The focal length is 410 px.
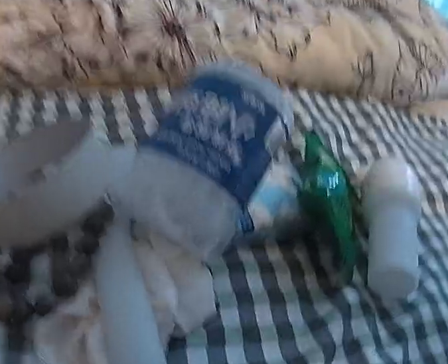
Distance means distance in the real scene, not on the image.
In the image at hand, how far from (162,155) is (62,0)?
0.215 meters

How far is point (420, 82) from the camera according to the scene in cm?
41.6

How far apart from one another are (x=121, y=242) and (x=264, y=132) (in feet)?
0.276

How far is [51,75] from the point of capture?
12.24 inches

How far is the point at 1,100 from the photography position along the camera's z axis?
0.289m

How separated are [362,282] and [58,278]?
0.169 m

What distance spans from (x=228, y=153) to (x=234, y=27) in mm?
219

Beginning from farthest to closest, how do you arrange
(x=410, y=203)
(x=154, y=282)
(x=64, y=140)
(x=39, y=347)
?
(x=410, y=203)
(x=64, y=140)
(x=154, y=282)
(x=39, y=347)

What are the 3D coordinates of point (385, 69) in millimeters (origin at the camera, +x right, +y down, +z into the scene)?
(170, -124, 397)

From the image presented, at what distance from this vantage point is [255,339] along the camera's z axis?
0.606 ft

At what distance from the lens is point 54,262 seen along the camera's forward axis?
19.0 cm

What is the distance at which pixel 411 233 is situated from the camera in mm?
238

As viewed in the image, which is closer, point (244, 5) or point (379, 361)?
point (379, 361)

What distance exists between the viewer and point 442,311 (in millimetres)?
226

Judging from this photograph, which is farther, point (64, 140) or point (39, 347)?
point (64, 140)

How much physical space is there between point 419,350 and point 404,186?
4.02 inches

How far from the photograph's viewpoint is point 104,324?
0.155 m

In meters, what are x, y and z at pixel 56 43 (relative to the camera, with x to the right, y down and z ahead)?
(-0.129, -0.119, 0.302)

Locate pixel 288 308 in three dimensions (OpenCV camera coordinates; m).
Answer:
(0.035, 0.064, 0.205)

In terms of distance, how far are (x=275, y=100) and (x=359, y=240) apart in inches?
4.45

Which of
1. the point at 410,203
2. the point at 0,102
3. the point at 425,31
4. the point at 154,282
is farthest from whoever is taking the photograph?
the point at 425,31

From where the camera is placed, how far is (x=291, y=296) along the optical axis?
0.697 ft

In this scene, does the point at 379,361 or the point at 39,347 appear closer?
the point at 39,347
